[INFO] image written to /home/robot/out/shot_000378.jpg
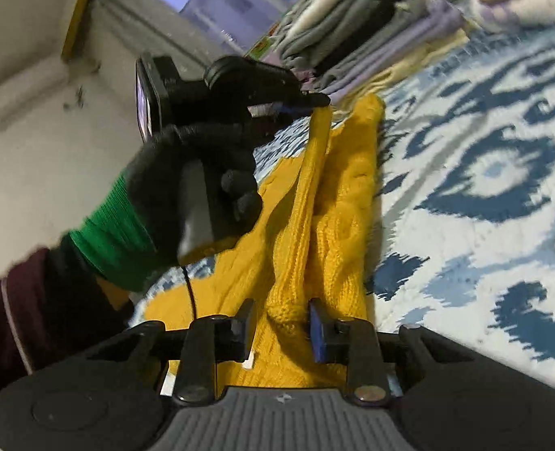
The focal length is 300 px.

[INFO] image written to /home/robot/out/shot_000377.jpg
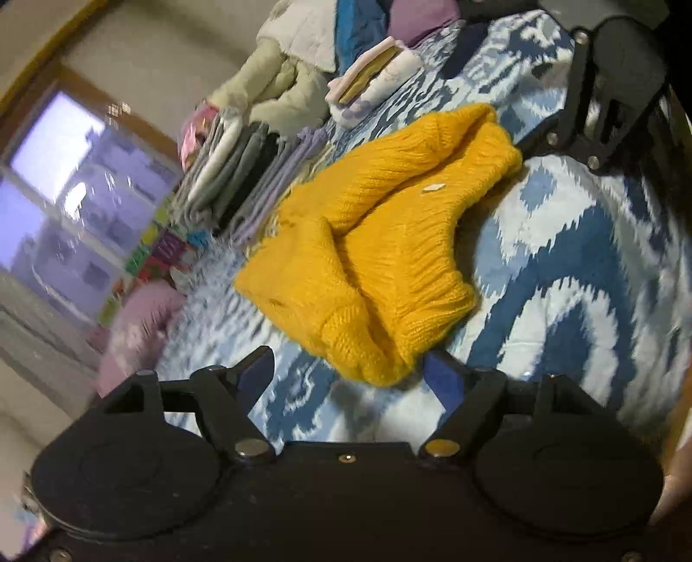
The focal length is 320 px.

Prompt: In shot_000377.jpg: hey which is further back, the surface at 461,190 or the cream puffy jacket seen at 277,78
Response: cream puffy jacket seen at 277,78

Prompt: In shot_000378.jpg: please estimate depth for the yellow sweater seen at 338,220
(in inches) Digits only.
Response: 7.5

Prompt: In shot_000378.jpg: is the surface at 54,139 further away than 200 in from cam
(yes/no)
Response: no

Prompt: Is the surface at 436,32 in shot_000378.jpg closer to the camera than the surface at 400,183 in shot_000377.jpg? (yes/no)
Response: no

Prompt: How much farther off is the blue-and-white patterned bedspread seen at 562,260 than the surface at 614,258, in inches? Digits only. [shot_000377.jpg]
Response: 0.8

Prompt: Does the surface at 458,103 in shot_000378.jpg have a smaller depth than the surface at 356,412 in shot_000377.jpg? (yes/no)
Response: no

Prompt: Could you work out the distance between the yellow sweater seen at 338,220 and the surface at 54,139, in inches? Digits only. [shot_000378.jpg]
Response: 98.3

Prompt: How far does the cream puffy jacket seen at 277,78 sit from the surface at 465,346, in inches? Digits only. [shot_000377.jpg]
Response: 42.7

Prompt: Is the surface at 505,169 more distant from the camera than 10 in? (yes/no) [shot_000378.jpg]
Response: no

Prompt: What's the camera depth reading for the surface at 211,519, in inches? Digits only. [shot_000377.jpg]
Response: 1.5

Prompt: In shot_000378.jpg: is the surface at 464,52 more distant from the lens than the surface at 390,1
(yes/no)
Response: no

